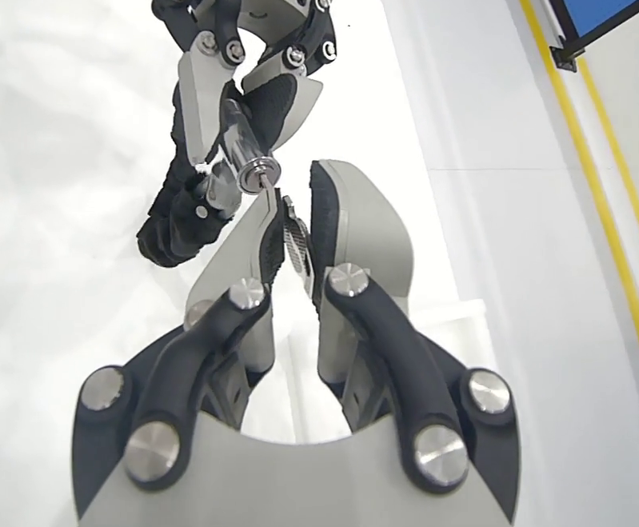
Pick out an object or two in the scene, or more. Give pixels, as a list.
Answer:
- keyhole [265,177]

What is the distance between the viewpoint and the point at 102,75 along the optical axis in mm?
401

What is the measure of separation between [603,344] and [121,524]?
78.57 inches

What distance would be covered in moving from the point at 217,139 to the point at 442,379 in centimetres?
13.4

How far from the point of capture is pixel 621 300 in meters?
1.731

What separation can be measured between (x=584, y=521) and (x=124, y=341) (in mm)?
1741

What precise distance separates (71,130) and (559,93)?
2193 millimetres

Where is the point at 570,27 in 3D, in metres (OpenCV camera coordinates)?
(1.339, -1.228, 1.794)

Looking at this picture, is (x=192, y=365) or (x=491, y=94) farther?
(x=491, y=94)

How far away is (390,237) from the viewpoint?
0.104 meters

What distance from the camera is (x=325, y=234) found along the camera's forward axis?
0.109m

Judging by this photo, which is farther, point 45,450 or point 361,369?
point 45,450

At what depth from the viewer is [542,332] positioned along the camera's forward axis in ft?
4.885

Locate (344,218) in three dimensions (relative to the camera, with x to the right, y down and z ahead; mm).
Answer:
(6, -12, 102)

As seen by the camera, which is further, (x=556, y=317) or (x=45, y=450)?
(x=556, y=317)

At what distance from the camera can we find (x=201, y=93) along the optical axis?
15.1 cm

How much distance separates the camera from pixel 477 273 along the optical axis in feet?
4.579

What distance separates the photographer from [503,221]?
1.492m
